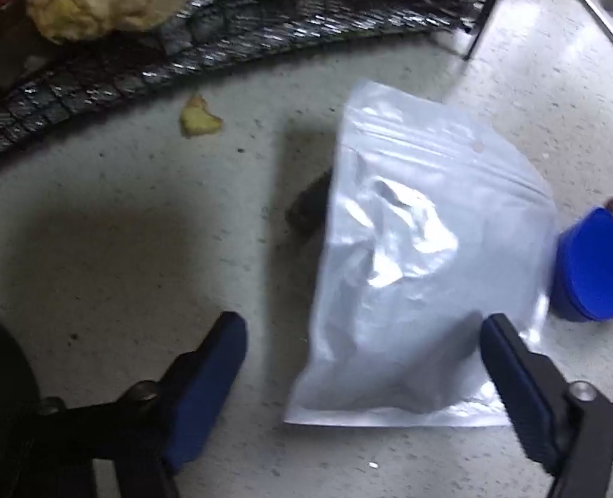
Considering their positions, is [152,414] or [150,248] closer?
[152,414]

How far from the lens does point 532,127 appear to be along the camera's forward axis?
0.161 meters

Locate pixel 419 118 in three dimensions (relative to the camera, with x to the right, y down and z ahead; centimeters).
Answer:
(4.1, -4.8, 12.3)

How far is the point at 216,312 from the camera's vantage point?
0.145m

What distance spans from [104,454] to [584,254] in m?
0.179

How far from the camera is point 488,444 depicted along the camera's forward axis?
5.07 inches

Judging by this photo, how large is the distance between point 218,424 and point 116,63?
15.2cm

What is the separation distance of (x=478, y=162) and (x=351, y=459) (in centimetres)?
12.9

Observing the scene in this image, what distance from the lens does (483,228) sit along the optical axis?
4.81 inches

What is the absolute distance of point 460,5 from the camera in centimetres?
13.7

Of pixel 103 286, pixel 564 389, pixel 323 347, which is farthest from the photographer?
pixel 103 286

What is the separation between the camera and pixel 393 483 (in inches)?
5.01

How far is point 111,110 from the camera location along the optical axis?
168 mm

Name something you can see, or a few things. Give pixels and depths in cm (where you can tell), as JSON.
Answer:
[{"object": "blue lid", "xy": [595, 265], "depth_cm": 12.2}, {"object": "silver zip pouch", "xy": [415, 259], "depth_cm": 11.9}, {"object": "small ginger scrap", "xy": [200, 117], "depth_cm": 16.2}, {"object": "speckled countertop", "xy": [116, 235], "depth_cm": 15.3}, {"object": "wire rack", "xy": [176, 55]}]

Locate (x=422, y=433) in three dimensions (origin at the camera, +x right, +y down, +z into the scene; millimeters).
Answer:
(45, 77, 132)

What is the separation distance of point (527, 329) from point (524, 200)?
56 millimetres

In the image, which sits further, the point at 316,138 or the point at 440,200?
the point at 316,138

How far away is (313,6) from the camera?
0.133 metres
